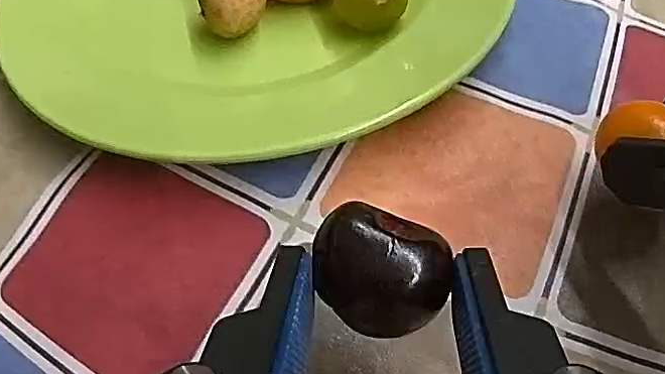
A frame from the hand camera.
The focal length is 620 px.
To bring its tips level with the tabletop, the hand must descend 3.9 centimetres.
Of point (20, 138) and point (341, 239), point (20, 138) is lower.
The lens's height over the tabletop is 16.0 centimetres.
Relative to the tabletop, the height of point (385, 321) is 4.4 centimetres.
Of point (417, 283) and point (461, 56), point (461, 56) is lower.
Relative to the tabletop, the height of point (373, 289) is 5.1 centimetres.
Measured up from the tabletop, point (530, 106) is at 0.0 centimetres.
